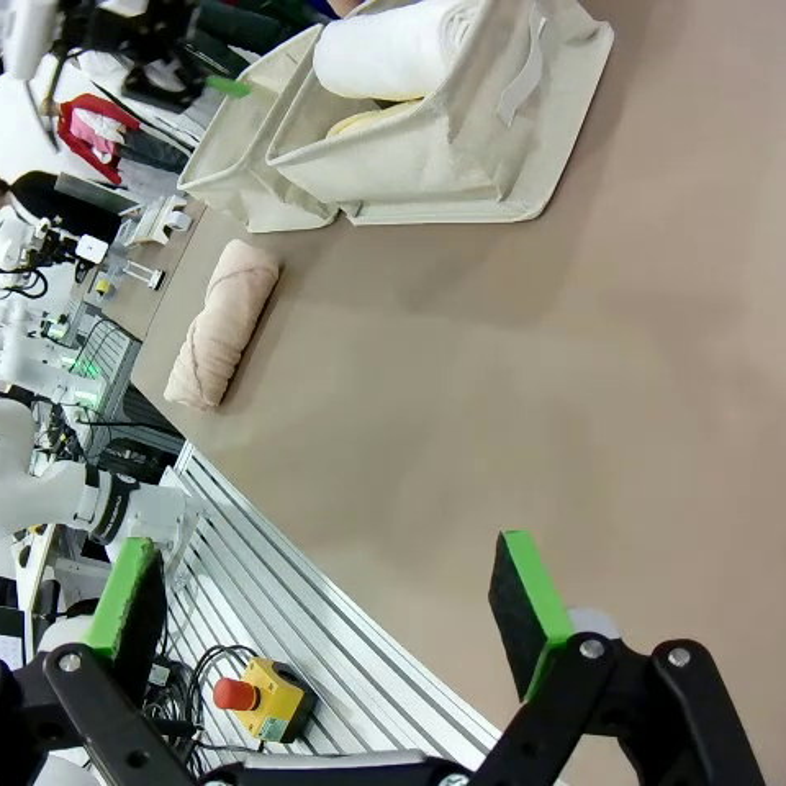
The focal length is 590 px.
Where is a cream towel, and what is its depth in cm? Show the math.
Location: (244, 277)
Endpoints: (186, 403), (257, 248)
Apparent size = √((257 - 186)² + (403 - 248)²) = 170 px
True size ≈ 21.0 cm
Depth = focal length · true size / apparent size = 590 · 21.0 / 170 = 72.9 cm
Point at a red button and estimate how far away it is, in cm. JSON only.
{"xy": [234, 695], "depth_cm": 59.8}
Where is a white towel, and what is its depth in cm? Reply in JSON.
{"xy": [393, 56], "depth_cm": 38.2}
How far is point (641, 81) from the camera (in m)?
0.36
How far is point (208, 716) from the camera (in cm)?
77.3
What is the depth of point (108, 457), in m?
2.15
